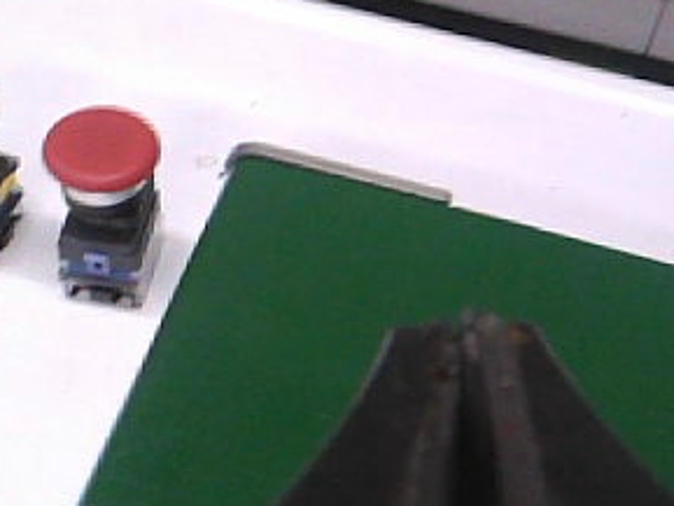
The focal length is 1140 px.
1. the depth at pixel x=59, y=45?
20.7 in.
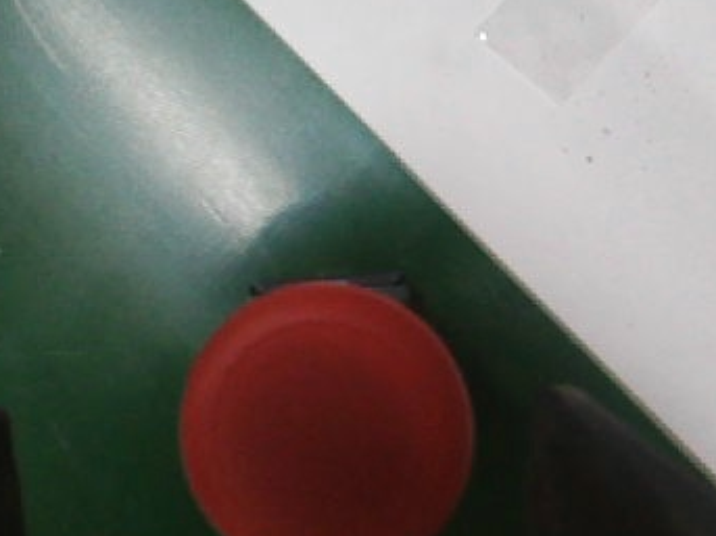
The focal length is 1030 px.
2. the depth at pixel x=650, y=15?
10.7 in.
